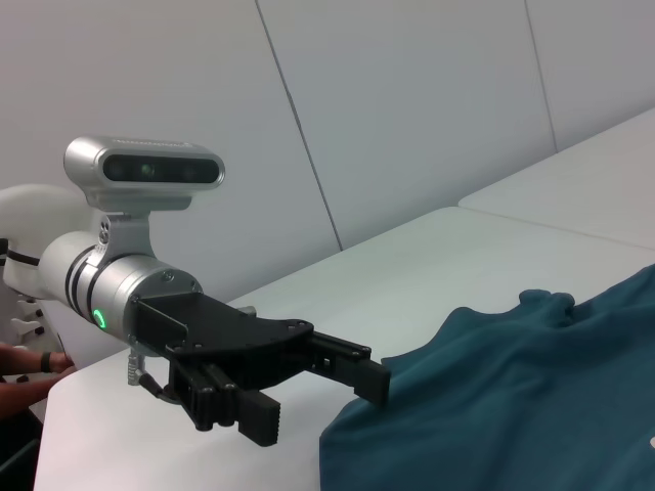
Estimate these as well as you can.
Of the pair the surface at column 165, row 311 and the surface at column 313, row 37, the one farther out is the surface at column 313, row 37.
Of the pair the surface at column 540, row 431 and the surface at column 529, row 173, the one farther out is the surface at column 529, row 173.
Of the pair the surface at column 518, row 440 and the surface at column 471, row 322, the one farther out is the surface at column 471, row 322.
